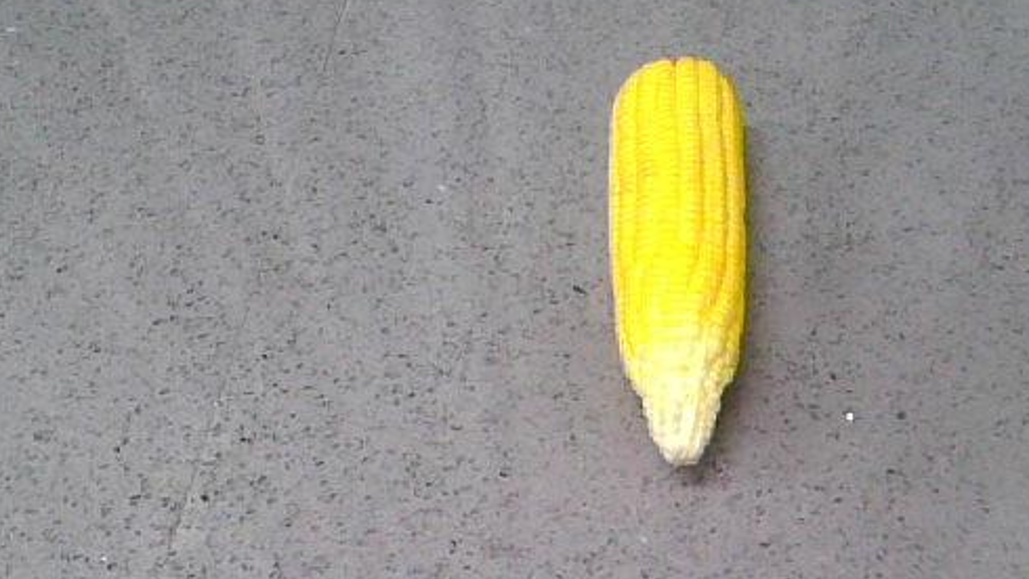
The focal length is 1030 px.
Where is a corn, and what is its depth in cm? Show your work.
Location: (679, 236)
Edges: (610, 262), (748, 262)
Size in the image = 748 - 610 = 138 px
Physical size ≈ 4.7 cm
Depth = focal length × physical size / size in the image = 1030 × 4.7 / 138 = 35.1 cm
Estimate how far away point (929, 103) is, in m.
0.461
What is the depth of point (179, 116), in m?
0.456
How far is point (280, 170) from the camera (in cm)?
43.4
